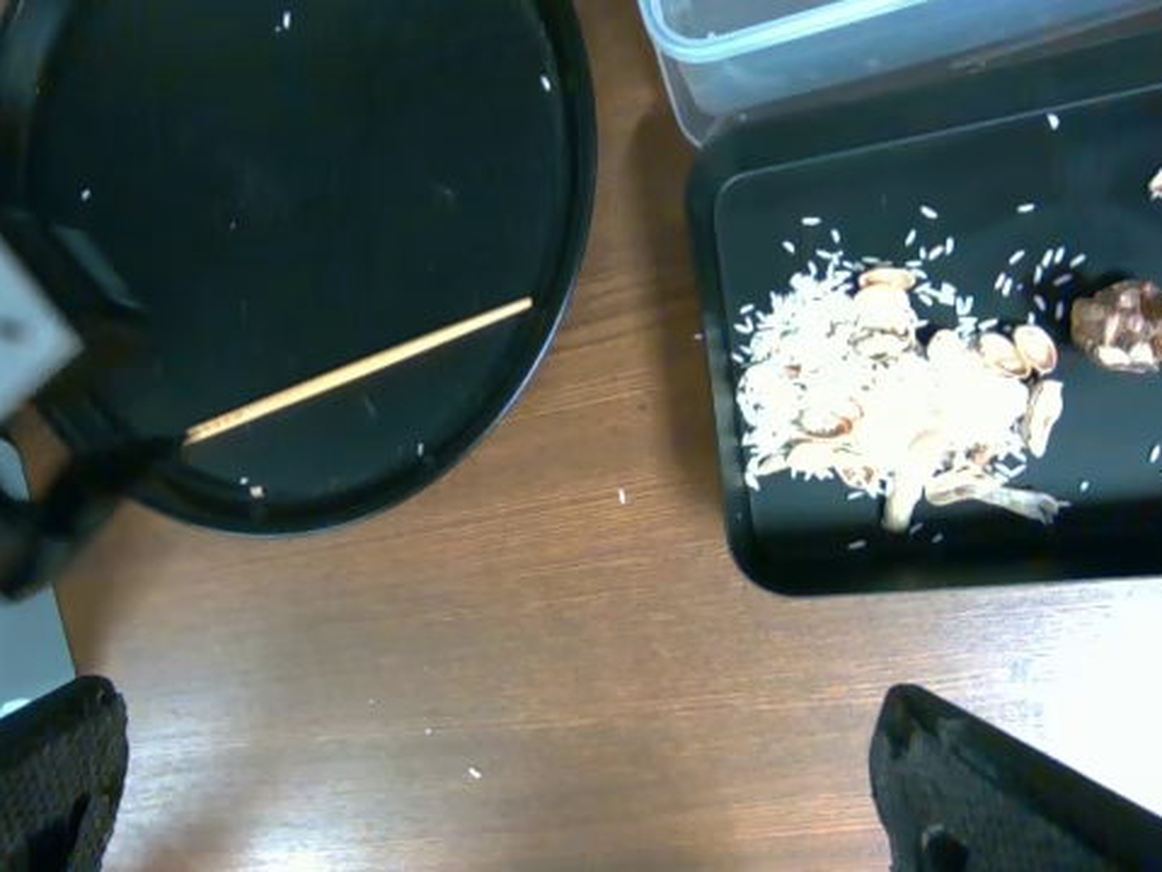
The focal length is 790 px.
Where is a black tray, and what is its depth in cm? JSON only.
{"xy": [955, 148], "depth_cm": 31.5}
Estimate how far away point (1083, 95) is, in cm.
30.0
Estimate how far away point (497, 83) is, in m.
0.368
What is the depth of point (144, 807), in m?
0.471
